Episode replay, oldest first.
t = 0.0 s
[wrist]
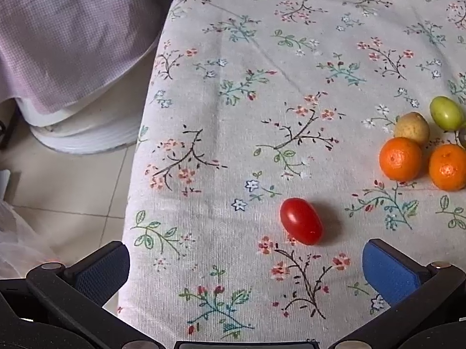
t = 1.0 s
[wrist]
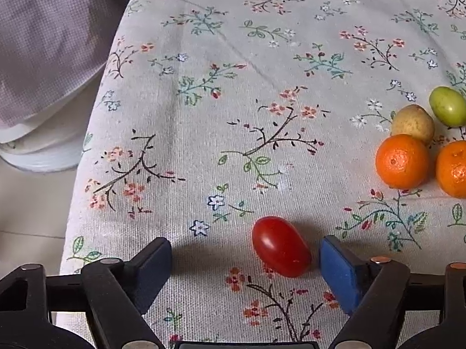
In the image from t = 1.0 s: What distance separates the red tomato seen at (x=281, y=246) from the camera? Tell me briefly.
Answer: Estimated at 15.1 cm.
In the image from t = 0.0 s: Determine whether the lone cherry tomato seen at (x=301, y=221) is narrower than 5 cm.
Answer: Yes.
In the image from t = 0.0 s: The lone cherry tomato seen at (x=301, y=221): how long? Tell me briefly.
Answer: around 3.1 cm
